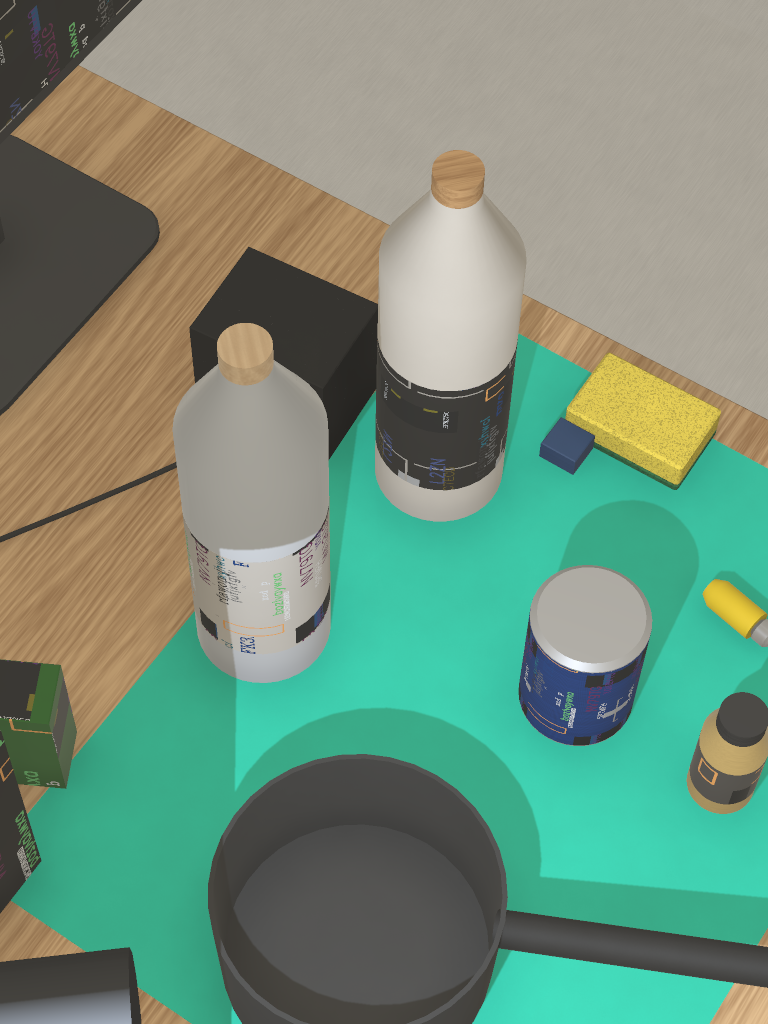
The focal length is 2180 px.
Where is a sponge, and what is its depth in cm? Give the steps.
Pixel: (644, 420)
Opposite edges: (581, 388), (702, 452)
Apparent size = sqrt((702 - 581)^2 + (452 - 388)^2) = 137 px
Actual size ≈ 9.4 cm
Depth = focal length * actual size / apparent size = 2180 * 9.4 / 137 = 149.6 cm
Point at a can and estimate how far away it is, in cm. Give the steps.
Pixel: (583, 654)
Opposite edges: (525, 640), (641, 670)
Apparent size = sqrt((641 - 525)^2 + (670 - 640)^2) = 120 px
Actual size ≈ 7.3 cm
Depth = focal length * actual size / apparent size = 2180 * 7.3 / 120 = 132.6 cm
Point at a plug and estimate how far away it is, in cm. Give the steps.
Pixel: (737, 610)
Opposite edges: (730, 624), (750, 600)
Apparent size = sqrt((750 - 730)^2 + (624 - 600)^2) = 31 px
Actual size ≈ 2.0 cm
Depth = focal length * actual size / apparent size = 2180 * 2.0 / 31 = 140.6 cm
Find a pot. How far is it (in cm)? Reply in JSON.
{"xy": [395, 904], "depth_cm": 132.5}
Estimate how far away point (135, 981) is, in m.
0.71
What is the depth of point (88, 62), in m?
2.91
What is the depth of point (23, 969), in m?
0.69
